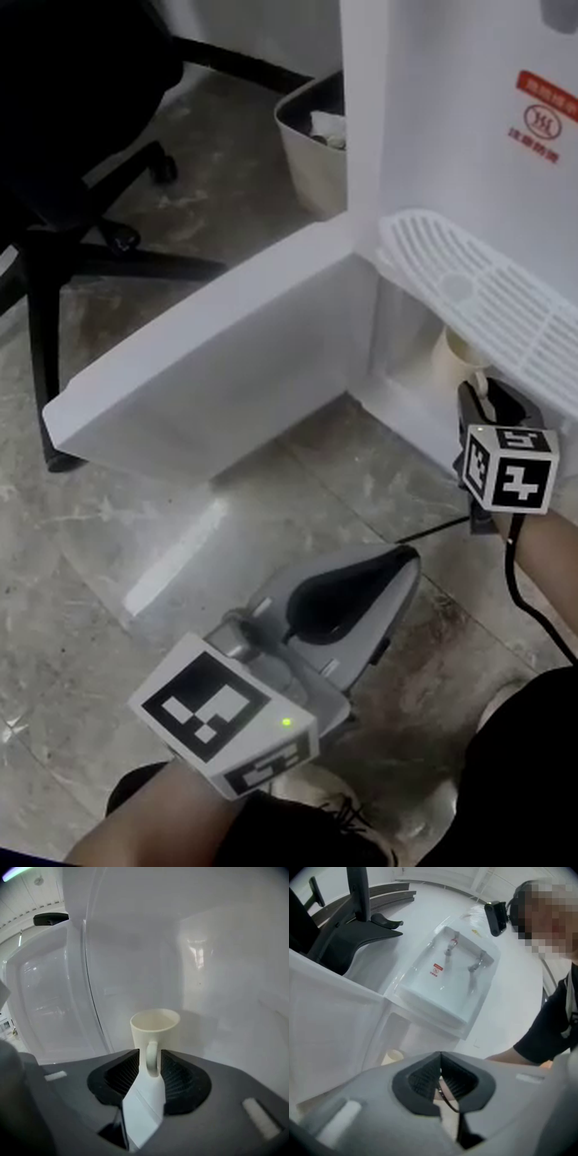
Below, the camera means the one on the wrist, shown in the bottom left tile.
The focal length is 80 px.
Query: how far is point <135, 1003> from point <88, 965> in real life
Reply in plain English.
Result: Approximately 13 cm.
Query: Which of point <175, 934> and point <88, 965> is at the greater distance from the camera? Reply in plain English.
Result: My answer is point <88, 965>.
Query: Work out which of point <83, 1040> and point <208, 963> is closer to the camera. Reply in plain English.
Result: Point <208, 963> is closer to the camera.
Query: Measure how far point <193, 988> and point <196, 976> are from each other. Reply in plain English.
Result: Looks like 2 cm.
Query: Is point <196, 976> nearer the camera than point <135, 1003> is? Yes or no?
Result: Yes.
